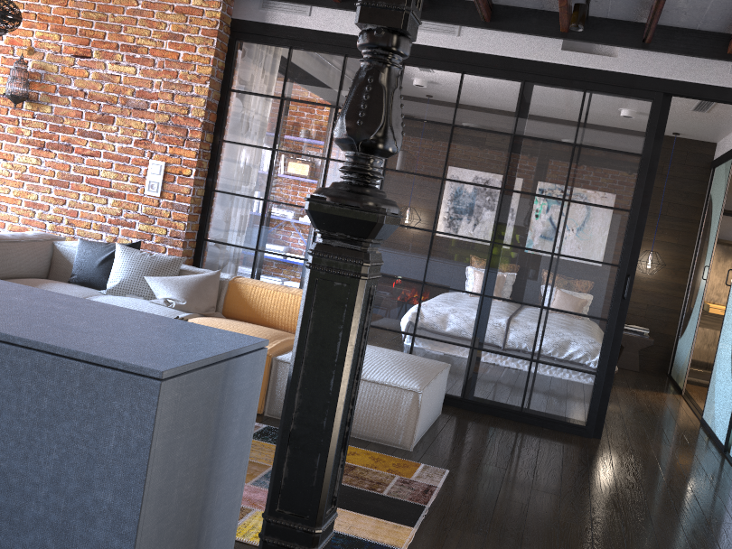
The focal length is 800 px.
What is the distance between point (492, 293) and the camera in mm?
5542

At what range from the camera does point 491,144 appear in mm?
5508

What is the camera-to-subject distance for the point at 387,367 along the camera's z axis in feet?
15.1

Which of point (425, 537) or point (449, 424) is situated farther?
point (449, 424)

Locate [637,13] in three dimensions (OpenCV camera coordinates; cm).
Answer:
(166, -159, 484)

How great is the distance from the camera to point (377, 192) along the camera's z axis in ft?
6.32

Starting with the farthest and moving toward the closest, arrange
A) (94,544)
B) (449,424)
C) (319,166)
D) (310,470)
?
(319,166), (449,424), (310,470), (94,544)

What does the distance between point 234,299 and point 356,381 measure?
3471 millimetres

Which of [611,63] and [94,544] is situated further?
[611,63]

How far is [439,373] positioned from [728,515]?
1793 mm

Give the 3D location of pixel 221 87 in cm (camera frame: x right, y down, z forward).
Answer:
(-106, -138, 599)

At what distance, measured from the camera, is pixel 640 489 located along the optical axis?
4.39 metres

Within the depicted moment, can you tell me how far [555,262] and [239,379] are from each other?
367cm

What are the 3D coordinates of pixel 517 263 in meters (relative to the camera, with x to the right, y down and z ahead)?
(1.05, -0.08, 5.49)

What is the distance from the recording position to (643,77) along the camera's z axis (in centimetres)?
522

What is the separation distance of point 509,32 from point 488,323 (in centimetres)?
196

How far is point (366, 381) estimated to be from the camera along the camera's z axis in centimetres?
443

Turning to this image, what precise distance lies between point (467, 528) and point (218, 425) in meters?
1.70

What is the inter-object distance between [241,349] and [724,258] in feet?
26.9

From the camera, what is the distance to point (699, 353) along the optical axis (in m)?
9.13

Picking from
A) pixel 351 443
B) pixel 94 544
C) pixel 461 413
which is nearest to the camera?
pixel 94 544

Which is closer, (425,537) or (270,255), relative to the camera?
(425,537)

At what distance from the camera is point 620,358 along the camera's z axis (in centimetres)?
900
